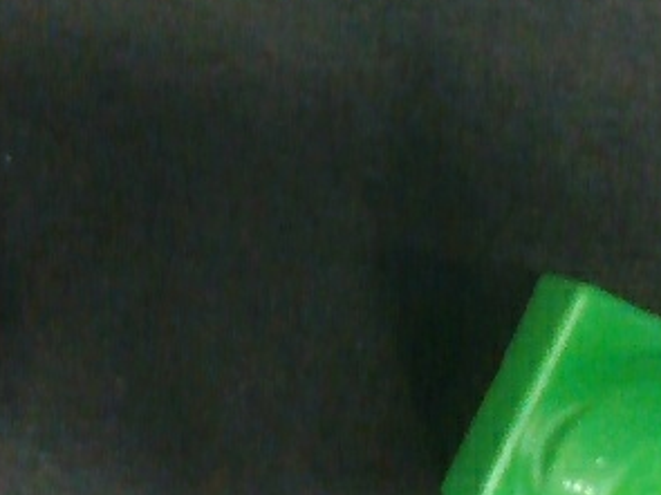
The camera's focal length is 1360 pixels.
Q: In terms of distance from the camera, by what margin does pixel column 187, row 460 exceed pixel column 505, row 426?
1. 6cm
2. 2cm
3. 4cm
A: 3.
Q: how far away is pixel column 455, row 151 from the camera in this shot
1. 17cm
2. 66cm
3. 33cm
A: 1.
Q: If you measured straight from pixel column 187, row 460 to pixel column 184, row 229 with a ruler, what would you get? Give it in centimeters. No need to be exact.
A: 3cm.
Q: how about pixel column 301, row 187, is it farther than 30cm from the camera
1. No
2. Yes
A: 1.
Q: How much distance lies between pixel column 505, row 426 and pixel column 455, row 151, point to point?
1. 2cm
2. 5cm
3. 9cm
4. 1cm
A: 2.
